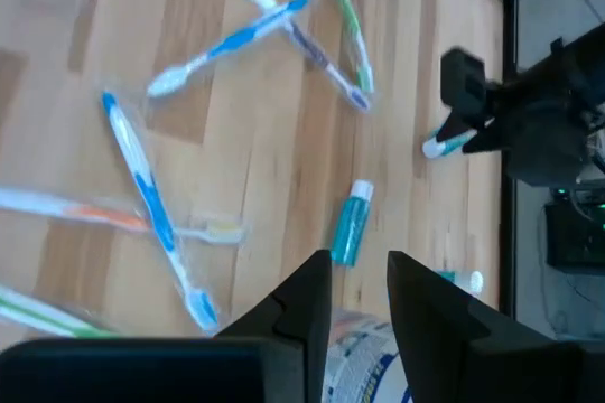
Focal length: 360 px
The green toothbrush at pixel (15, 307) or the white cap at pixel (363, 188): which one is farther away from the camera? The white cap, by depth.
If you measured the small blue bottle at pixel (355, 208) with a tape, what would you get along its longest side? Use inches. Estimated 3 in.
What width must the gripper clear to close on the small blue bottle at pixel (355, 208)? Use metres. It's about 0.03 m across.
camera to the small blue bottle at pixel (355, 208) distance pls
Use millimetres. The depth is 374 mm.
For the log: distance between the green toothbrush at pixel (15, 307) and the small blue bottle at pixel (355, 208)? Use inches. Around 11 in, point to point.
